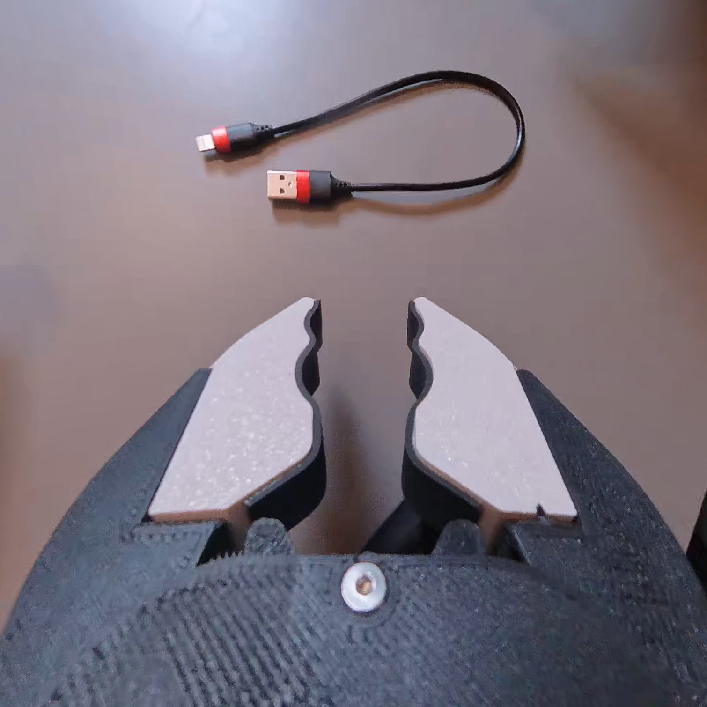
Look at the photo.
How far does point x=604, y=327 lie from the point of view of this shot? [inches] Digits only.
6.9
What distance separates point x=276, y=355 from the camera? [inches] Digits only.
3.9
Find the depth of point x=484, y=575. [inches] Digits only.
2.1
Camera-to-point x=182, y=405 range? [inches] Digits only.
3.3
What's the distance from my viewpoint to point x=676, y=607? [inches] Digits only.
2.1
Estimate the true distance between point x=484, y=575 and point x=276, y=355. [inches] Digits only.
2.6
